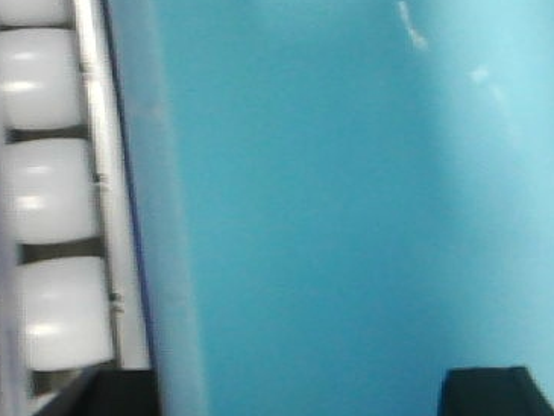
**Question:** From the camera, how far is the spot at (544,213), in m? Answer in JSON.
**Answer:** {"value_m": 0.205}

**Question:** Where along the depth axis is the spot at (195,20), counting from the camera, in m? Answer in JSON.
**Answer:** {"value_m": 0.230}

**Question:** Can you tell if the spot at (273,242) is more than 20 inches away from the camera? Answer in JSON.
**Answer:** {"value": false}

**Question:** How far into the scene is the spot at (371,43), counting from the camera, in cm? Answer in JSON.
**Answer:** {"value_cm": 21.4}

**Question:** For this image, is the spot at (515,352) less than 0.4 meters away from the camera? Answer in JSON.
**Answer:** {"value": true}

